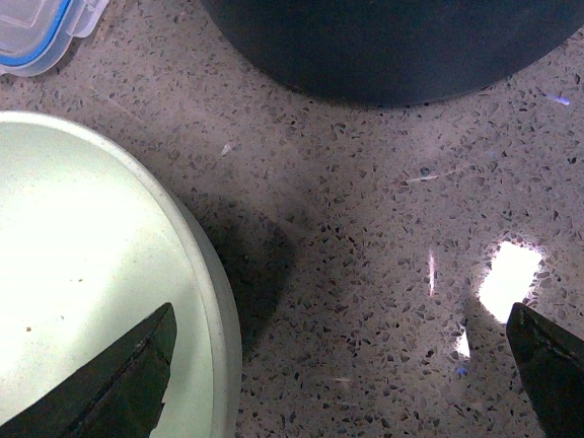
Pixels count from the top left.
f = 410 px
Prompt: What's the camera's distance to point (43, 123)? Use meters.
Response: 0.10

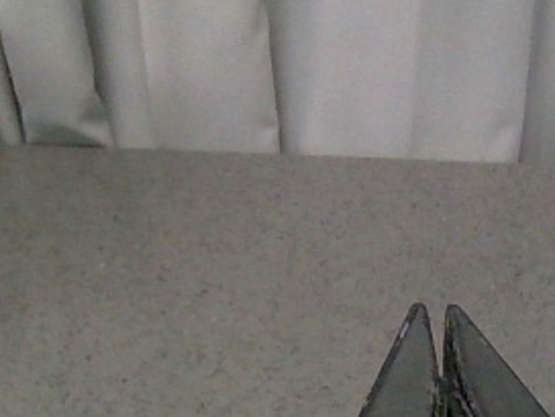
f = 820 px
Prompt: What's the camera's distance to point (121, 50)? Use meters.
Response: 0.65

